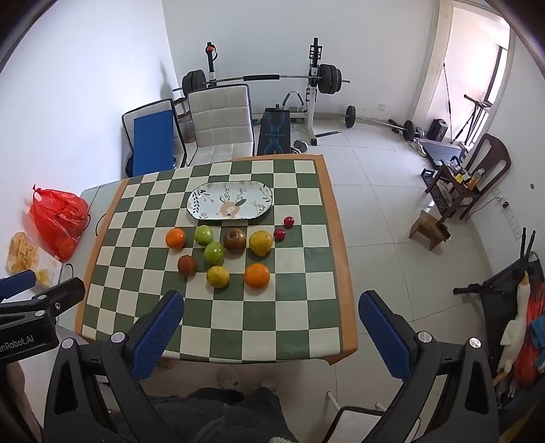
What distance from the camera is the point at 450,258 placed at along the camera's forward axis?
129.8cm

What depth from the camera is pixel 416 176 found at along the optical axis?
1824mm

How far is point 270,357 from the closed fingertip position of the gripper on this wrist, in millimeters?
400

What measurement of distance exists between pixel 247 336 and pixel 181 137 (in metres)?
1.345

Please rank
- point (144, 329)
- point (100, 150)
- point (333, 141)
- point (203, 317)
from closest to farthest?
point (144, 329) → point (203, 317) → point (100, 150) → point (333, 141)

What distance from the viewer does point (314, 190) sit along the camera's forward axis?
0.700 m

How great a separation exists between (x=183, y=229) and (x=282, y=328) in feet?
1.375

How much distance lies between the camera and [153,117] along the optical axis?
1.059 meters

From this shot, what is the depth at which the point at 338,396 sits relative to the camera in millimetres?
873

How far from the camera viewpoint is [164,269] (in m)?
0.557

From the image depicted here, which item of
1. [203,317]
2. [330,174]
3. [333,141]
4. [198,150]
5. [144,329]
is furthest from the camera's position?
[333,141]

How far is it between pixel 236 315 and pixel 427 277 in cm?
148.3

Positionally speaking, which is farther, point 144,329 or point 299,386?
point 299,386

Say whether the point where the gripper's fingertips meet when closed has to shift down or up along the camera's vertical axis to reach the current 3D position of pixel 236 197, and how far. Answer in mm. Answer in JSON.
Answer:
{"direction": "up", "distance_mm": 148}

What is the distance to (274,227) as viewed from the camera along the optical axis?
24.59 inches

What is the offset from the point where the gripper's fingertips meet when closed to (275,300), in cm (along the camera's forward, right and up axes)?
(38.0, 1.1, -13.8)

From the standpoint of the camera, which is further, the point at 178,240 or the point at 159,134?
the point at 159,134

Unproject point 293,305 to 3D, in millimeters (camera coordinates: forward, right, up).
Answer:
(502, 57, -184)

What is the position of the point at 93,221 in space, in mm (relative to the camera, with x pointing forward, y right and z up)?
(662, -764, 42)

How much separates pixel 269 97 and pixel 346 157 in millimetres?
1118

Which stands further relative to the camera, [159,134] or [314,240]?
[159,134]

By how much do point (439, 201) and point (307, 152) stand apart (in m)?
1.470

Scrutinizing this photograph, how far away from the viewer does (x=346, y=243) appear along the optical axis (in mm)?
1417

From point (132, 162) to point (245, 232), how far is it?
3.862ft

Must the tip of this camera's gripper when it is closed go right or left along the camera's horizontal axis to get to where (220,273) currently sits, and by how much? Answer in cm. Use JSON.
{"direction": "left", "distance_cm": 12.4}

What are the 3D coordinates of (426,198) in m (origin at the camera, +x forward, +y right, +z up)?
(1.648, 1.547, 0.323)

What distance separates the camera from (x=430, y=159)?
194.8 cm
